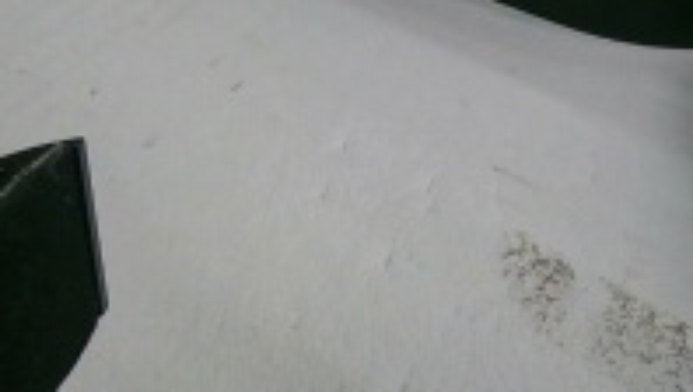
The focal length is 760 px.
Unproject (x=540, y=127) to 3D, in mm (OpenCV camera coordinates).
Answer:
(56, -20, 218)

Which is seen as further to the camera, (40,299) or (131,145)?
(131,145)

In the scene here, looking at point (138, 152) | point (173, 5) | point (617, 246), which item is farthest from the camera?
point (173, 5)

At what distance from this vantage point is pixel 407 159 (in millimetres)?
212

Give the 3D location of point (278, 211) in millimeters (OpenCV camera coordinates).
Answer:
(-18, 4, 202)

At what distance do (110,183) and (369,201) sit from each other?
0.07 metres

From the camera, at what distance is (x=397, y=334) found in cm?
17.6

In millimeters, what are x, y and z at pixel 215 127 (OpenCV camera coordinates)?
(-38, -20, 223)

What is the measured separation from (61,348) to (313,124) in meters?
0.14

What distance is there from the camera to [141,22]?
0.851ft

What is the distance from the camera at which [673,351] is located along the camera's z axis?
6.69 inches

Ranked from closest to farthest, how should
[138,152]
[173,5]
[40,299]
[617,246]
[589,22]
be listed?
[40,299] → [617,246] → [138,152] → [589,22] → [173,5]

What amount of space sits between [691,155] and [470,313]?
0.08 meters

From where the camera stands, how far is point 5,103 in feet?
0.77

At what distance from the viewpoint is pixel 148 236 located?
19.8cm

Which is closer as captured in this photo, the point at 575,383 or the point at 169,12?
the point at 575,383

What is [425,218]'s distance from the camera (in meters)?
0.20

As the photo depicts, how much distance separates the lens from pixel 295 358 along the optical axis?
0.17 meters

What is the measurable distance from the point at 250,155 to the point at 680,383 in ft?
0.40

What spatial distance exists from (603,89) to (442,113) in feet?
0.17

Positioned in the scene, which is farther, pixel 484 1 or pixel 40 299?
pixel 484 1

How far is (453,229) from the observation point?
0.20 metres

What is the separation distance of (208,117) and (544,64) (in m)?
0.11
